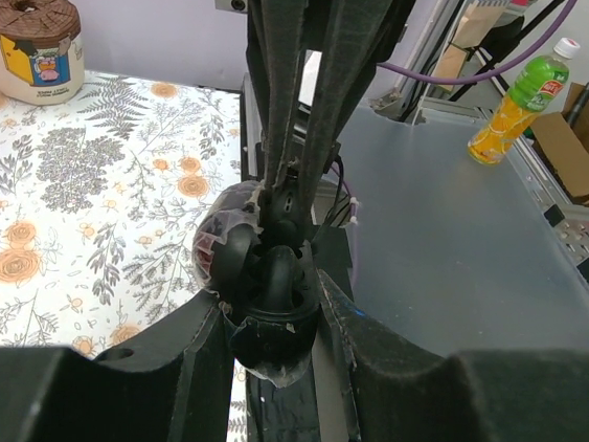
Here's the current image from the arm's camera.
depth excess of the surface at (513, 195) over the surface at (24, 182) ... 249 mm
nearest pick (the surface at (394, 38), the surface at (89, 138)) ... the surface at (394, 38)
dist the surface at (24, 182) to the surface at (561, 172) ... 2048 mm
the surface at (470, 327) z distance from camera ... 506 mm
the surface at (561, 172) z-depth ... 1852 mm
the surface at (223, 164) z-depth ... 577 mm
